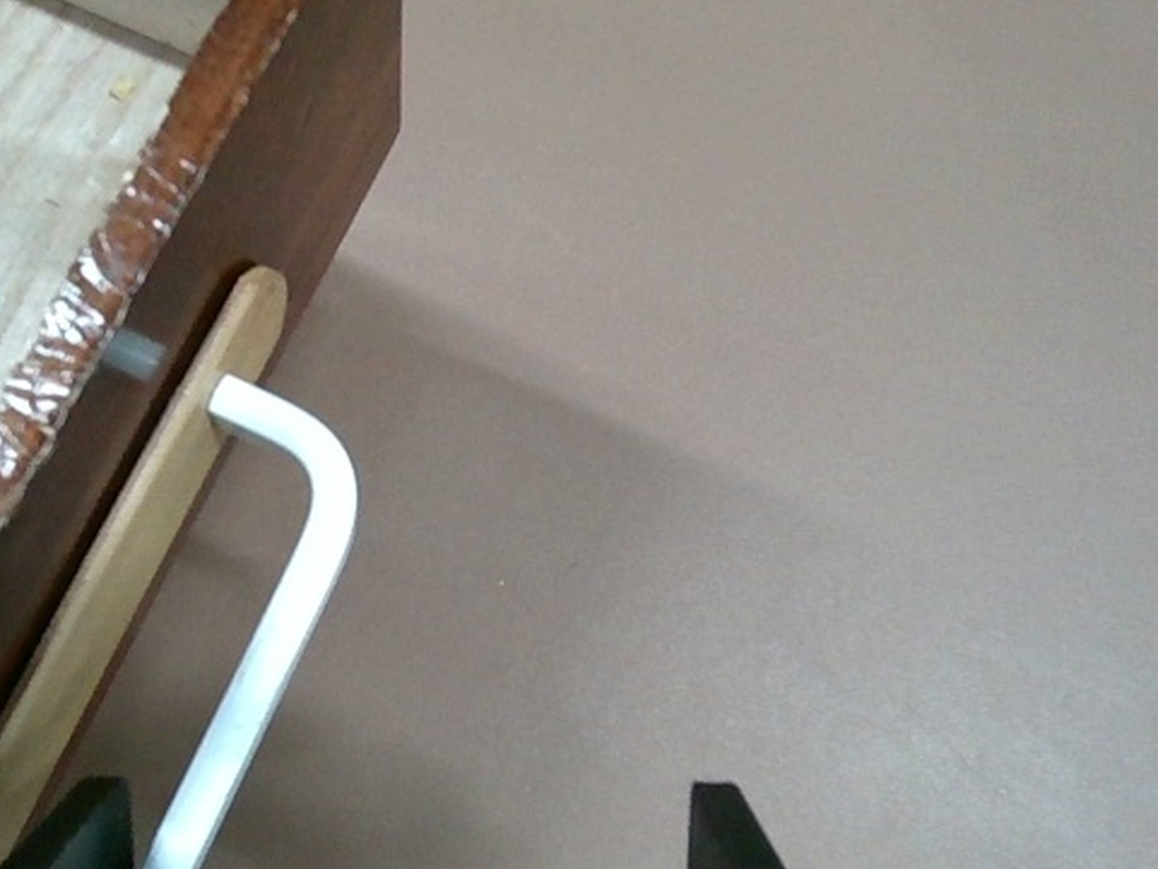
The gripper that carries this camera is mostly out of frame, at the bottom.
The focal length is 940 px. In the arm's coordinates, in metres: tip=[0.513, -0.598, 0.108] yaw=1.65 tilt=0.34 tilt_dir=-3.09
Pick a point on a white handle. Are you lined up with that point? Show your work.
White handle: at (249, 410)
Where the gripper would land: (438, 786)
Gap right in the image ~ -0.025 m
Gap up in the image ~ 0.068 m
Image right, in the arm's axes = (cos(yaw), sin(yaw)) = (cos(1.65), sin(1.65)) = (-0.079, 0.997)
Image up, in the arm's axes = (-sin(yaw), cos(yaw)) = (-0.997, -0.079)
Move = gap right * image right + gap up * image up = -0.025 * (-0.079, 0.997) + 0.068 * (-0.997, -0.079) = (-0.066, -0.030) m
Target = tip + move = (0.513, -0.598) + (-0.066, -0.030) = (0.447, -0.628) m
Length of the move = sqrt((-0.066)**2 + (-0.030)**2) = 0.072 m
Lined up (within 0.02 m)? 0.072 >= 0.02, so no
